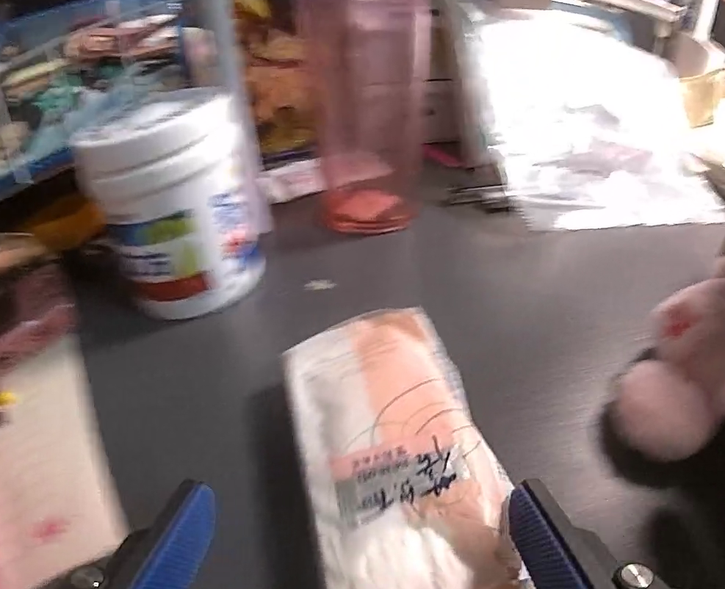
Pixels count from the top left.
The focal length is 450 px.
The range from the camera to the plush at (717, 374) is 123mm.
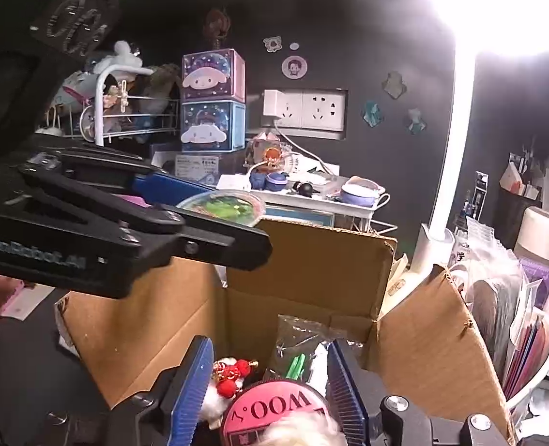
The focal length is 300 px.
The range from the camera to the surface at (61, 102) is 396mm.
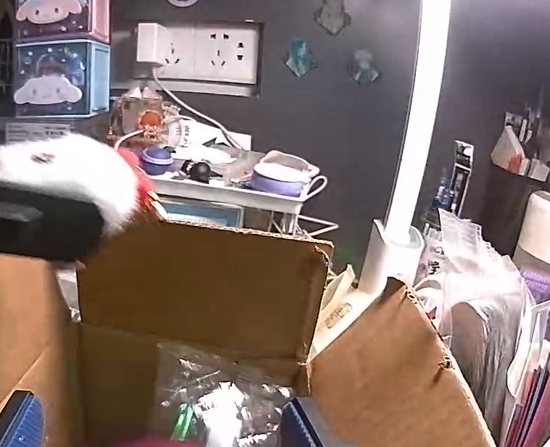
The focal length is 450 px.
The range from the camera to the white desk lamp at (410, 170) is 415mm.
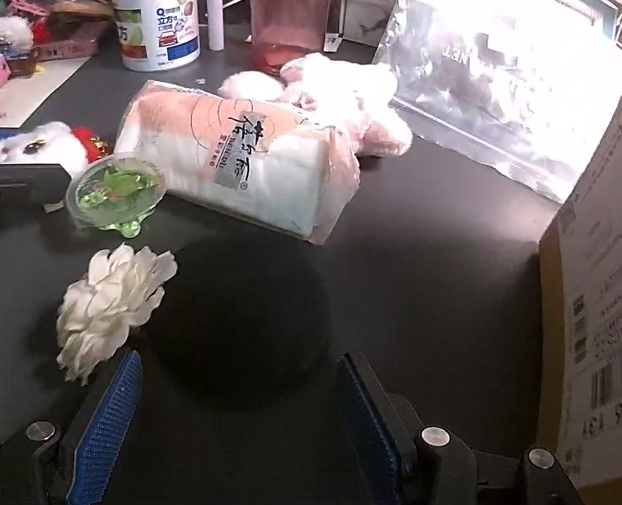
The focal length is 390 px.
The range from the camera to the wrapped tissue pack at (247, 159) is 163mm.
